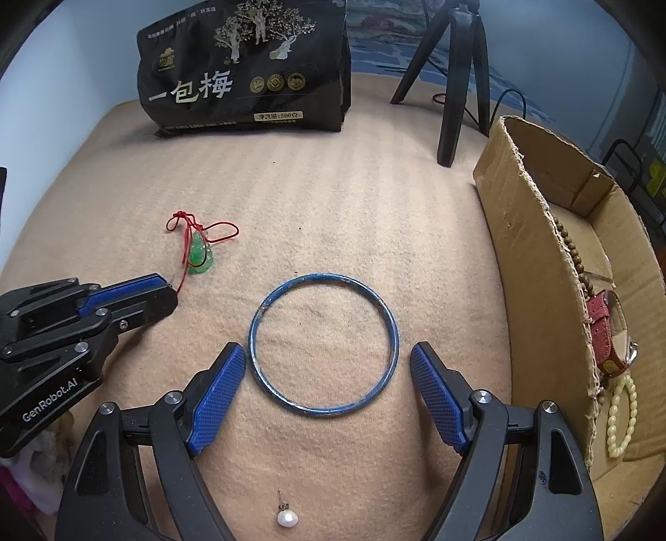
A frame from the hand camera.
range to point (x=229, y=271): 136 mm.
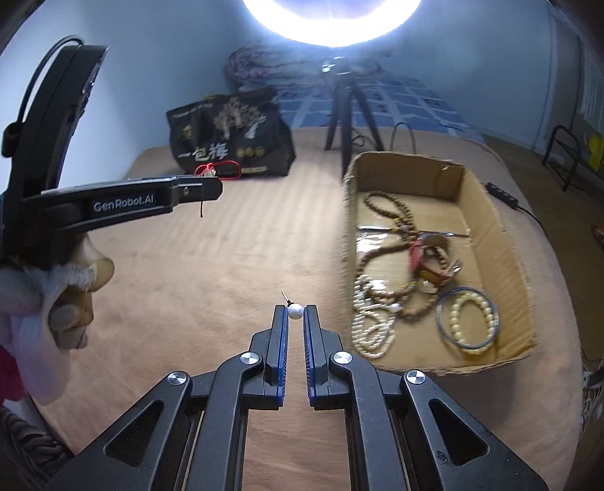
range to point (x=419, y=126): 520 mm.
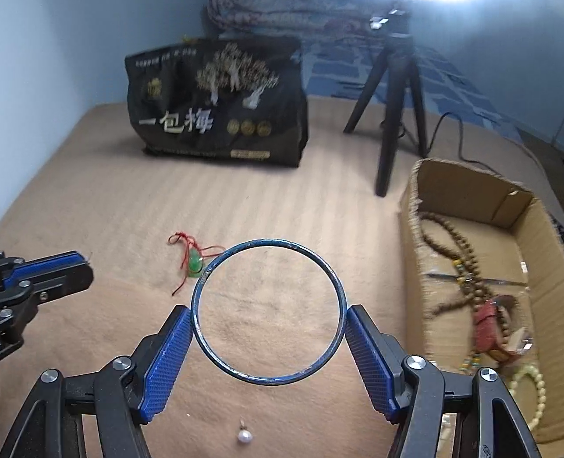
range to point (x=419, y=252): 157 mm.
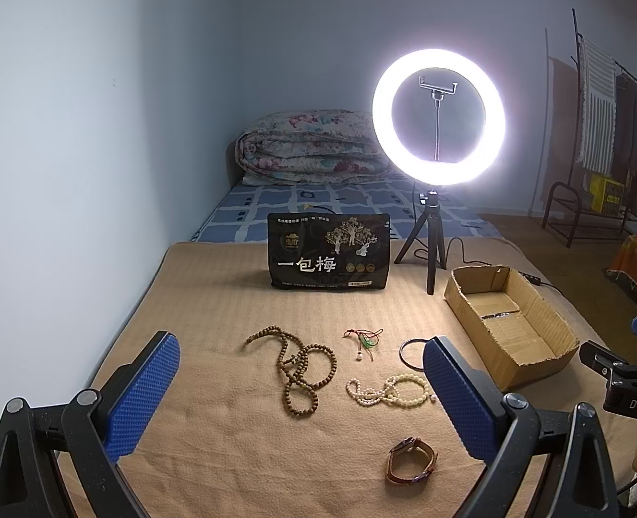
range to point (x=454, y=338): 459 mm.
